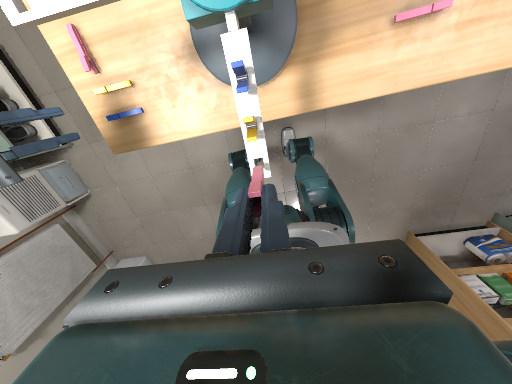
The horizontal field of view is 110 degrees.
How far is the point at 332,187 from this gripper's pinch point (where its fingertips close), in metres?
0.448

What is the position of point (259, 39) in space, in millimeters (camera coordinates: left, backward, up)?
(-6, -304, 258)

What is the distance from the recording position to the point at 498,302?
1.192m

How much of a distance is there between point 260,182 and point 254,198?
1.5 cm

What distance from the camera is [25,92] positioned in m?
1.132

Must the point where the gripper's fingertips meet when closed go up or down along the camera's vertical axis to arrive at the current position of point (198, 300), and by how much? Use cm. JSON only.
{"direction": "down", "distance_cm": 2.9}

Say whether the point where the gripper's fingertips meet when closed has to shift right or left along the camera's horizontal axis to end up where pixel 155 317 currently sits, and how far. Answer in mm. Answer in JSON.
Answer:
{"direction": "left", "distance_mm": 31}

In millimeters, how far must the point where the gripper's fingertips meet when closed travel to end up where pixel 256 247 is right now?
285

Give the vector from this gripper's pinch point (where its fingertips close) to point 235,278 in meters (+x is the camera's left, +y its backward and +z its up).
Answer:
(0.008, 0.095, -0.024)

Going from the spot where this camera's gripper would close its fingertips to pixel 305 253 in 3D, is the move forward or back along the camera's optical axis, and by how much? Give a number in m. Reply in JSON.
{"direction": "back", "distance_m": 0.091}

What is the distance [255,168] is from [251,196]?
0.197 feet

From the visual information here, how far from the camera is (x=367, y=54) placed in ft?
1.054

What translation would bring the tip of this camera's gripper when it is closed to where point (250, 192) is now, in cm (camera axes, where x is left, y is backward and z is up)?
(0.6, 1.9, 0.3)

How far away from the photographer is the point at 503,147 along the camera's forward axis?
1.207 meters

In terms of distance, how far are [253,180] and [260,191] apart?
1.29 inches

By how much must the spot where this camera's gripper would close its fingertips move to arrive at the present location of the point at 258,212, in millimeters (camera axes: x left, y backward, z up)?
(0, 11, -13)

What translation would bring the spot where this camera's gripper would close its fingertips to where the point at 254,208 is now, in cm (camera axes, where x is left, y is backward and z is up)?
(0.3, 0.7, -1.0)

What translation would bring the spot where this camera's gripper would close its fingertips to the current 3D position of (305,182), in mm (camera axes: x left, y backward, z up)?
(-155, -417, 33)

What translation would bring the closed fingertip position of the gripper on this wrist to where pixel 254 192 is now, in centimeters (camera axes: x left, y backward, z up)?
(0.3, 2.0, 0.3)

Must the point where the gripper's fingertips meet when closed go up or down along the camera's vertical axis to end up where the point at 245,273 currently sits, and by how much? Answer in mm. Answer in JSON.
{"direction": "down", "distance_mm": 23}
